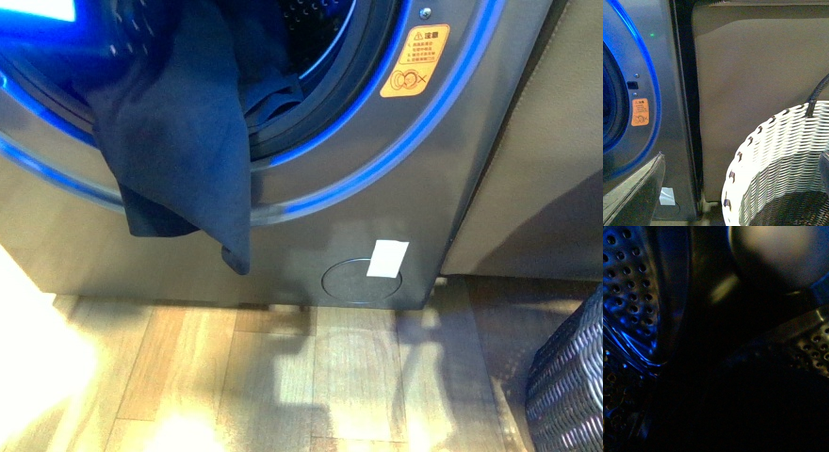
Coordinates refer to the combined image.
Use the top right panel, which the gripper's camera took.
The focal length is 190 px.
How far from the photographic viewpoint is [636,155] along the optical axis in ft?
1.401

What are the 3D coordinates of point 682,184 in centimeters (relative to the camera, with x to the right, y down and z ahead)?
(-8.3, 17.7, 46.5)

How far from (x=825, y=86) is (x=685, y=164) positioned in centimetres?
32.7

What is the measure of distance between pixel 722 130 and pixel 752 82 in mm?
123

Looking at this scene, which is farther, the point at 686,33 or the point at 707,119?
the point at 707,119

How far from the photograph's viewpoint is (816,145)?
0.372m

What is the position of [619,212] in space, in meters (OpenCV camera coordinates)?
(-0.032, 0.033, 0.062)

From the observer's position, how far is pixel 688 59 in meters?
0.343

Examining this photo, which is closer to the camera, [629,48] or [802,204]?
[629,48]

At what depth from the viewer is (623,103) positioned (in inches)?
14.39

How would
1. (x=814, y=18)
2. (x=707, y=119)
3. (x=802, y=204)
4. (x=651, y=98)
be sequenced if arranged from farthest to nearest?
(x=802, y=204)
(x=707, y=119)
(x=651, y=98)
(x=814, y=18)

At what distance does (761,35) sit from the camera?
304mm

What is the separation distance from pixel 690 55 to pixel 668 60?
48 mm

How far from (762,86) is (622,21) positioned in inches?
9.88

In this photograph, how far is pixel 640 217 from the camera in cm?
7.6

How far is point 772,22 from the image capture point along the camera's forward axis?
294 millimetres

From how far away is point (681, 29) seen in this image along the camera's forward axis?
31.0cm
